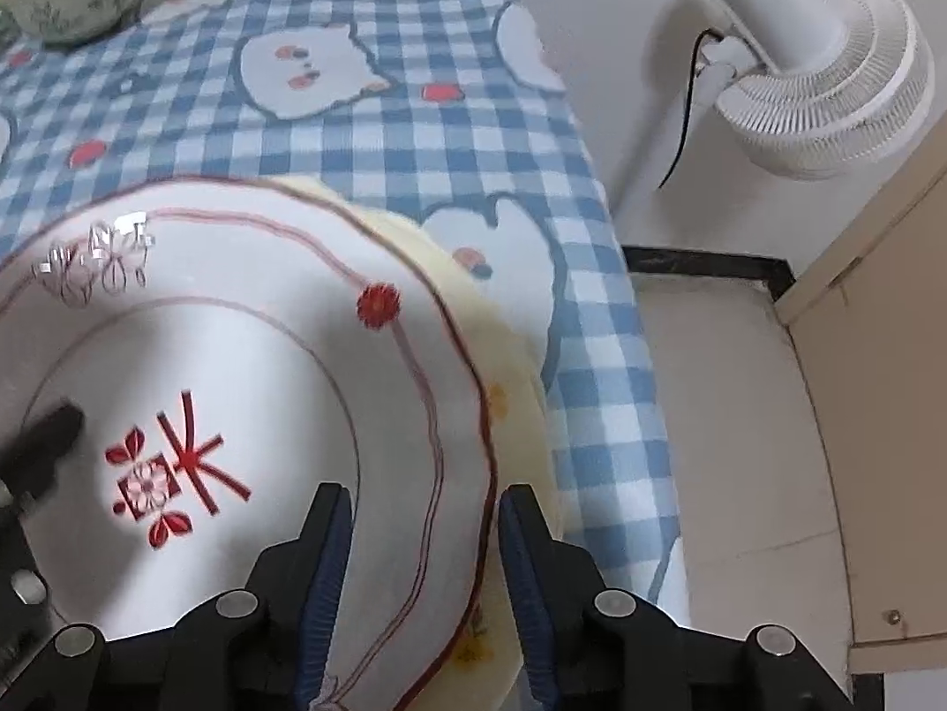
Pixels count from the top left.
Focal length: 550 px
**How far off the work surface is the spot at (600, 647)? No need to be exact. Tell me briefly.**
Relative to the work surface, the height of the spot at (600, 647) is 4 inches.

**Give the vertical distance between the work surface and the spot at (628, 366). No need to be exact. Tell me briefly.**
The spot at (628, 366) is 0 inches above the work surface.

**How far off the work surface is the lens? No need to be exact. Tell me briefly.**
The camera is 7 inches above the work surface.

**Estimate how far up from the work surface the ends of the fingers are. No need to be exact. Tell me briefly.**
To bring its tips level with the work surface, the hand must descend 2 inches.

